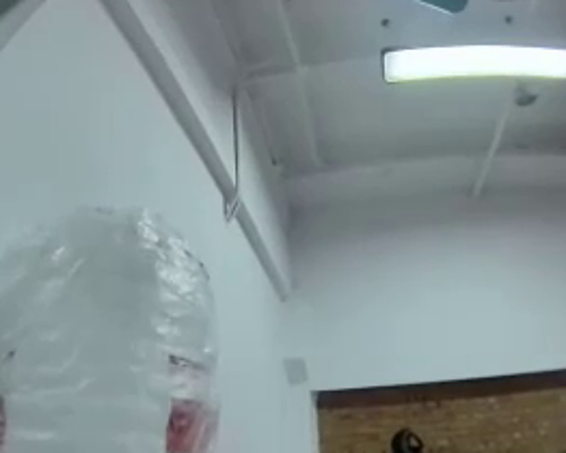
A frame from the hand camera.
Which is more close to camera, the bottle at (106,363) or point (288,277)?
the bottle at (106,363)

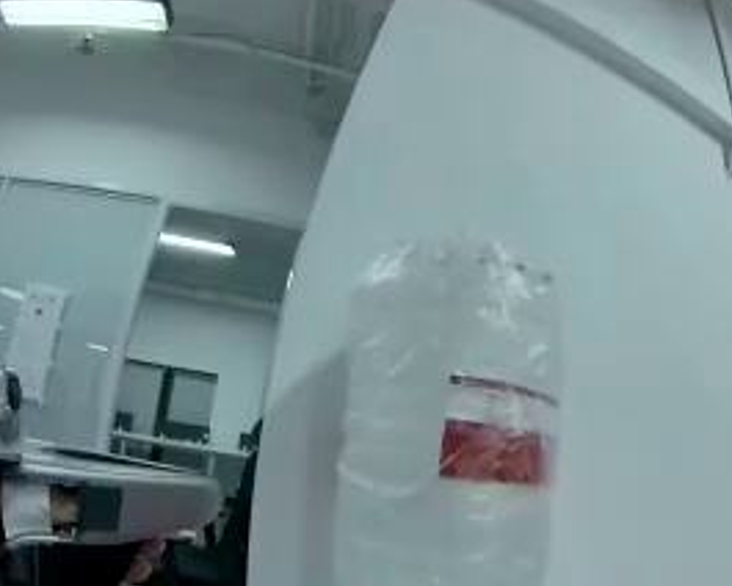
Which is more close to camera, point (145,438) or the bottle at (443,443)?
the bottle at (443,443)

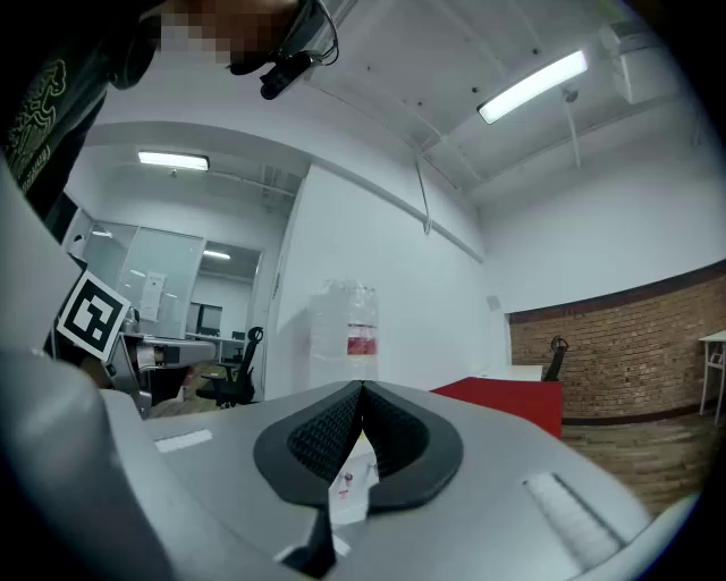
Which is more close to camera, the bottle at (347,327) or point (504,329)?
the bottle at (347,327)

